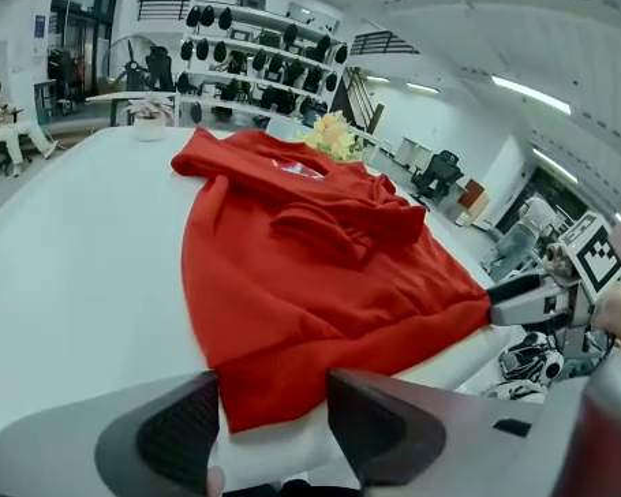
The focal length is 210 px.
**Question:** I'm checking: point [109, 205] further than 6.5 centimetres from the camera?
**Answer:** yep

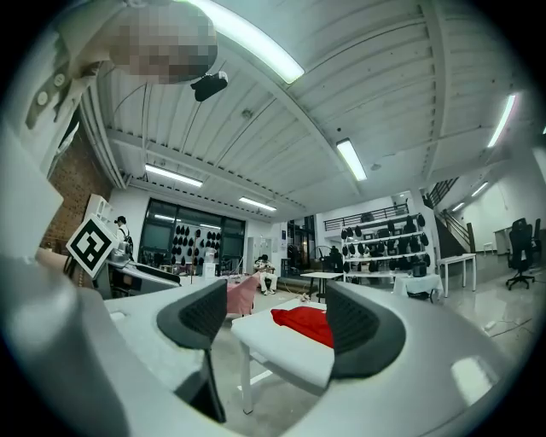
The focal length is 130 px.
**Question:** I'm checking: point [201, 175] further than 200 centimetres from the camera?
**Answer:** yep

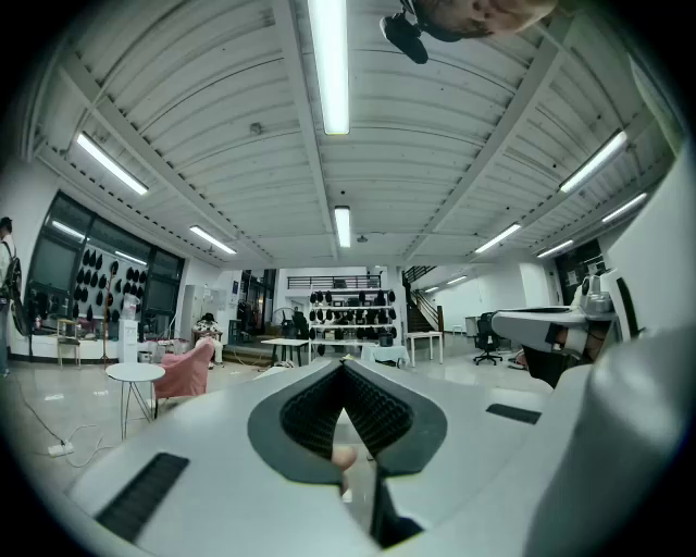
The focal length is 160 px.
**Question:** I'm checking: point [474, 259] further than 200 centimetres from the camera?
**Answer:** yep

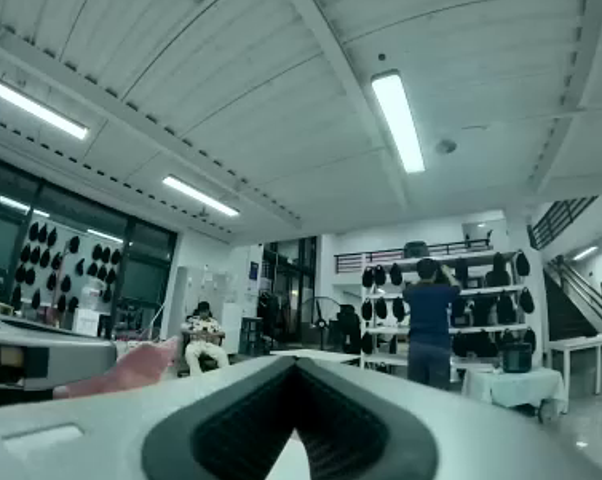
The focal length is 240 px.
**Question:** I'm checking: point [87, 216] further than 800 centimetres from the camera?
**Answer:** nope

